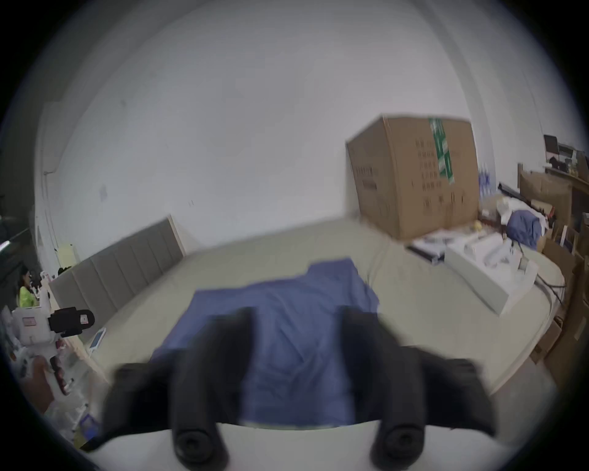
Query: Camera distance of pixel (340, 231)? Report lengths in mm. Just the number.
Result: 964
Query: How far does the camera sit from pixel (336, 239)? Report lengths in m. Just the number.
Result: 0.871
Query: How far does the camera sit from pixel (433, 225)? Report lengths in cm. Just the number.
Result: 59.2
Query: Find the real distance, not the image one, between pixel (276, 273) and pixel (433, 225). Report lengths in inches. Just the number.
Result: 27.5
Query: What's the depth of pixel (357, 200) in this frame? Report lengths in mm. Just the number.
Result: 1185
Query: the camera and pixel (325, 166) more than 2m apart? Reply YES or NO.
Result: NO
